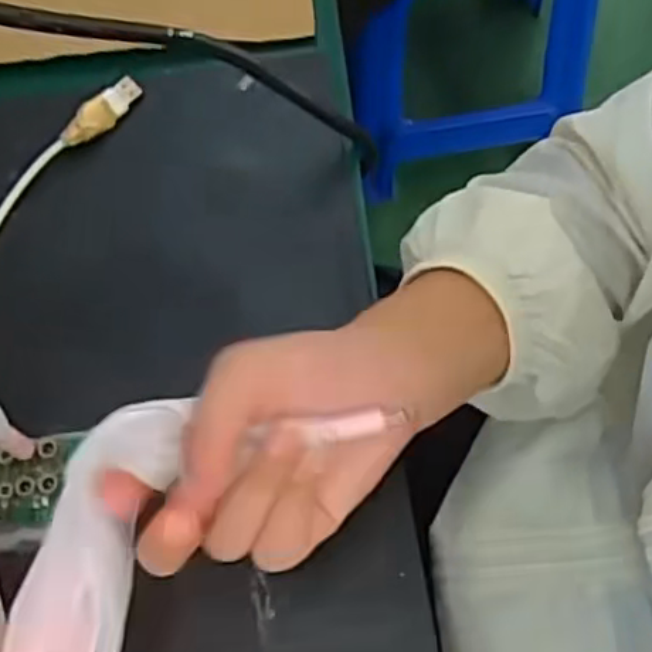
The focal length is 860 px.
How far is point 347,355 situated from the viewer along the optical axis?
35.2 centimetres

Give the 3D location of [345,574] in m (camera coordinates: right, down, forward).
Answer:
(0.009, 0.111, 0.386)

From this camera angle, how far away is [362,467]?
34.1 centimetres

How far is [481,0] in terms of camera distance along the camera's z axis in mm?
1398

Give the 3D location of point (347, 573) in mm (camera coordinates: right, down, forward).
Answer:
(11, 111, 386)

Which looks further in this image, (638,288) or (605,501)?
(605,501)

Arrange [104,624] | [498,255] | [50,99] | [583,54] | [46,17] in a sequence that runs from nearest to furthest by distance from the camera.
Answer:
[104,624] → [46,17] → [498,255] → [50,99] → [583,54]

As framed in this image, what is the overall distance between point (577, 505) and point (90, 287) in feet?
1.001

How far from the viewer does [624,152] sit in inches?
16.98

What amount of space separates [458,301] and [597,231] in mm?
96

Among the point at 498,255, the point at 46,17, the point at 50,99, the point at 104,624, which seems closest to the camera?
the point at 104,624

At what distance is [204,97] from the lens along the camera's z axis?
19.77 inches

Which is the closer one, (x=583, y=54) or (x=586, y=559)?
(x=586, y=559)

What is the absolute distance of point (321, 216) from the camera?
51.8cm

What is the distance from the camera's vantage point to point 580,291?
1.313 feet

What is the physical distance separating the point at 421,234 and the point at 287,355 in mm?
131

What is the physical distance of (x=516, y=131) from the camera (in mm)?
1268

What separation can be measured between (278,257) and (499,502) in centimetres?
19.7

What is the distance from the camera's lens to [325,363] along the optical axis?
345mm

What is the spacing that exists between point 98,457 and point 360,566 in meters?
0.143

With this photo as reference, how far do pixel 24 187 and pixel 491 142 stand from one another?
0.925 m

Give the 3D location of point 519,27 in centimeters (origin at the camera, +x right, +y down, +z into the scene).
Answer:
(34.3, -52.6, 150.3)

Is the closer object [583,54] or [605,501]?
[605,501]
